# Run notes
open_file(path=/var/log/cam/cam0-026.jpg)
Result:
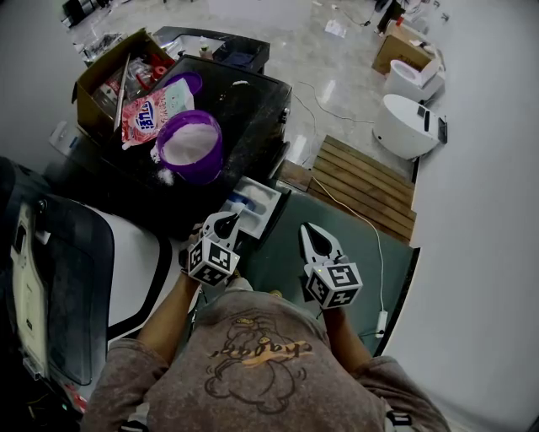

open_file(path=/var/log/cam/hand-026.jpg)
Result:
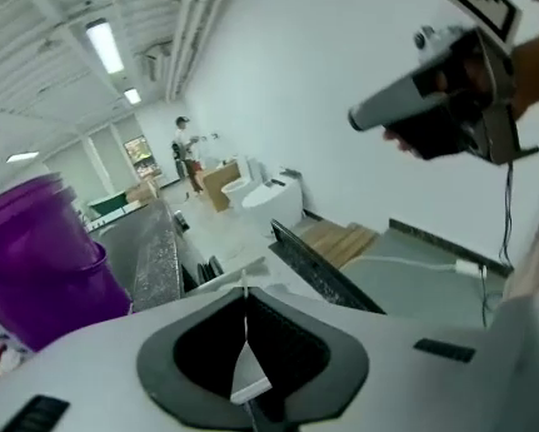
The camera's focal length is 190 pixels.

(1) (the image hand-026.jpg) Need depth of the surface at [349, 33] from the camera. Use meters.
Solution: 0.83
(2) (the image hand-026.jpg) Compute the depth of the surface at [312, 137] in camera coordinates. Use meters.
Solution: 1.62
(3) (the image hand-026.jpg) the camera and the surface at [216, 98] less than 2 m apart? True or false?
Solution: false
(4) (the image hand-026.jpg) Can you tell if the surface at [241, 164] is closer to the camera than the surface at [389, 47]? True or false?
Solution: false
